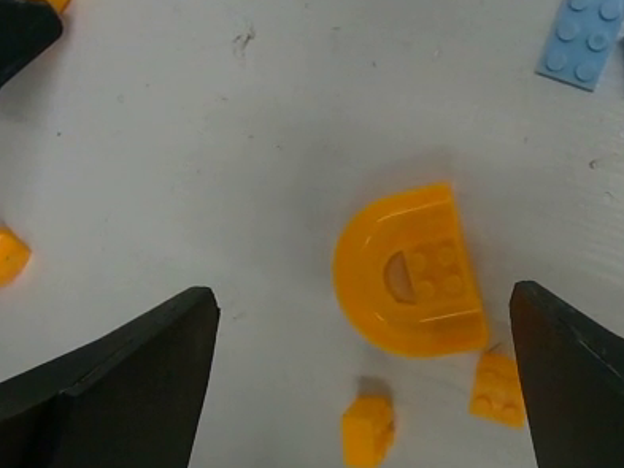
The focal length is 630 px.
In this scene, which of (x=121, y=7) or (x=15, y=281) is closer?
(x=121, y=7)

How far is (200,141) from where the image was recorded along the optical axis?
207 millimetres

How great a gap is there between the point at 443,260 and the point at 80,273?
0.446 ft

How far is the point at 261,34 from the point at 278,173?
43mm

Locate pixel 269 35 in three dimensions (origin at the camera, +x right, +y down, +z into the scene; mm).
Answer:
(-13, -60, 191)

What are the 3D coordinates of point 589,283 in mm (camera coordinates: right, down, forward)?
(76, 14, 164)

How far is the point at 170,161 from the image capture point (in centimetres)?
21.3

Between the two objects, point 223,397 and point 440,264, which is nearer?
point 440,264

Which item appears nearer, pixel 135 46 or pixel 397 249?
pixel 397 249

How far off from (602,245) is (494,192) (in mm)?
32

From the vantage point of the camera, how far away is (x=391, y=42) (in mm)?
176

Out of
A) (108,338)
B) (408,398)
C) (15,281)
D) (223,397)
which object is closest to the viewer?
(108,338)

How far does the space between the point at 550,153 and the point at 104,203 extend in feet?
0.494

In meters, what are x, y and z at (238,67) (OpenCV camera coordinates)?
(-0.022, -0.052, 0.197)

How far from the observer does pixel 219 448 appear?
0.738 ft

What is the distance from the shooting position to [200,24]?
0.655 ft

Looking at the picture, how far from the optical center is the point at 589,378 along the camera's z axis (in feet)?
0.290

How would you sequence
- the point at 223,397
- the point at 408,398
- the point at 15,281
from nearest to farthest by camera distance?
the point at 408,398
the point at 223,397
the point at 15,281

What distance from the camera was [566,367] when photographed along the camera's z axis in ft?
0.330

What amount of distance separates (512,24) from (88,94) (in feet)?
0.469

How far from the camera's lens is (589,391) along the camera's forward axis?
0.089 metres

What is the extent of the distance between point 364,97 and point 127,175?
8.9 centimetres

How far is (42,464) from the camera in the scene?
8.0 cm
